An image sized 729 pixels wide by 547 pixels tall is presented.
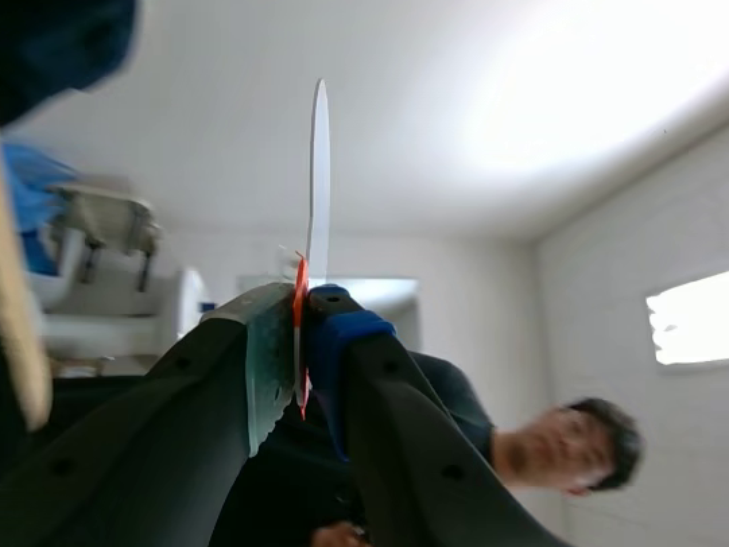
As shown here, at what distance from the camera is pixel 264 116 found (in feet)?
5.280

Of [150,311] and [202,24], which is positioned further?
[150,311]

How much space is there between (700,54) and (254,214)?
1666mm

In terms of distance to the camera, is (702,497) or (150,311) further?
(150,311)

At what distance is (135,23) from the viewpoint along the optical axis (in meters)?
0.579

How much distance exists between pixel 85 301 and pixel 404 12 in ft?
6.114

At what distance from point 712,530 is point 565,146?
131.1 centimetres

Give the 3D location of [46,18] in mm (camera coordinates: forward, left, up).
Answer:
(462, 283, 227)

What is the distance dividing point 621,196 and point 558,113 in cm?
68.3

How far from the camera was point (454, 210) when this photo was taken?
2353 millimetres

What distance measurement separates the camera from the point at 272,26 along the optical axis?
4.109 feet

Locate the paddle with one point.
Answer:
[318,173]

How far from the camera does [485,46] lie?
1.358 m

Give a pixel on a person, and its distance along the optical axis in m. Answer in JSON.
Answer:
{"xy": [573, 447], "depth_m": 0.942}

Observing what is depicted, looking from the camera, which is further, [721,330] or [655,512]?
[655,512]

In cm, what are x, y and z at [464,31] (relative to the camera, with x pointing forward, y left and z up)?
(130.2, -24.3, 59.0)

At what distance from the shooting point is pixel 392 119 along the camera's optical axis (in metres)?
1.652

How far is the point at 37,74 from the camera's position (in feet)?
1.649

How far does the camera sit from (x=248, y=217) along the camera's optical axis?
7.605 feet
